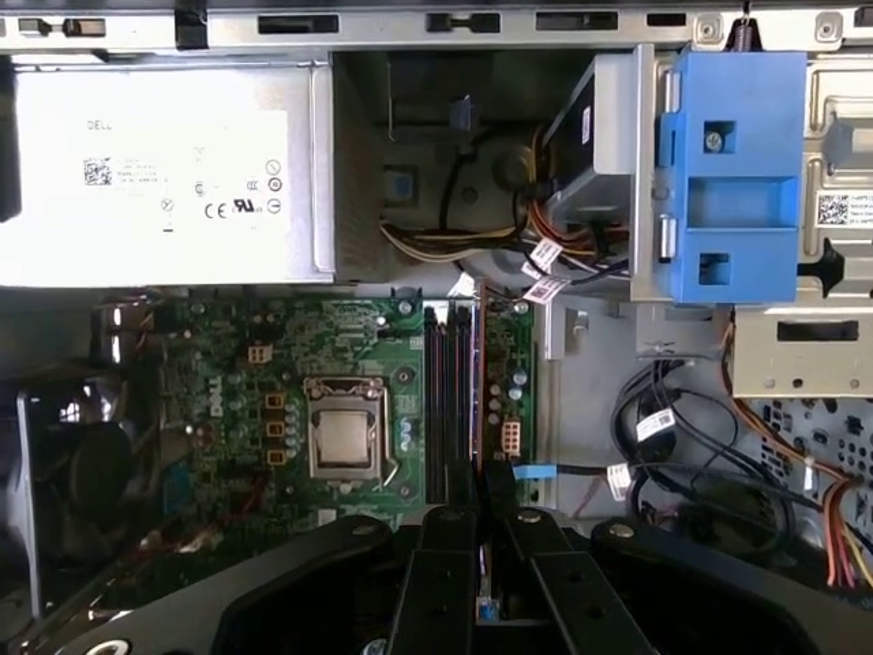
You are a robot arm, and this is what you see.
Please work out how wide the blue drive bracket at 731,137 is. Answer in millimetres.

42 mm

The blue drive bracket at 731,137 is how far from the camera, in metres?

0.178 m

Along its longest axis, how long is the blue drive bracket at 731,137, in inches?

3.2 in

